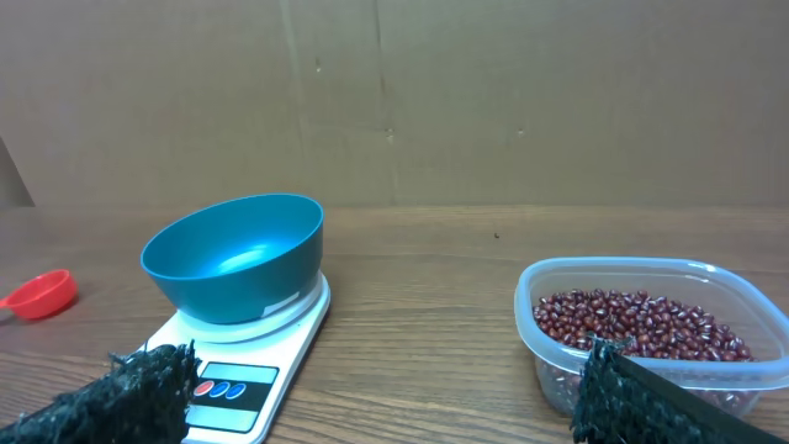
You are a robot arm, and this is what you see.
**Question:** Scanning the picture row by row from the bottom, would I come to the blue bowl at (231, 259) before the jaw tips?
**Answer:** no

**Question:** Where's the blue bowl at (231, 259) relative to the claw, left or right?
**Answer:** left

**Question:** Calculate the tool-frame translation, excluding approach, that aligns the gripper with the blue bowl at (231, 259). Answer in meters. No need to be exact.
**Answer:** 0.18 m to the left and 0.15 m down

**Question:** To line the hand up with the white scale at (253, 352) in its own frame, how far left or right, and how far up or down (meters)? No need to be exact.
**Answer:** 0.12 m to the left and 0.17 m down

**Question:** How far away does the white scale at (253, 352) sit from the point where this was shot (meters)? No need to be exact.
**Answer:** 0.34 m

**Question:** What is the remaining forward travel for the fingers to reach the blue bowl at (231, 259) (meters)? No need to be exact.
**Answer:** 0.31 m

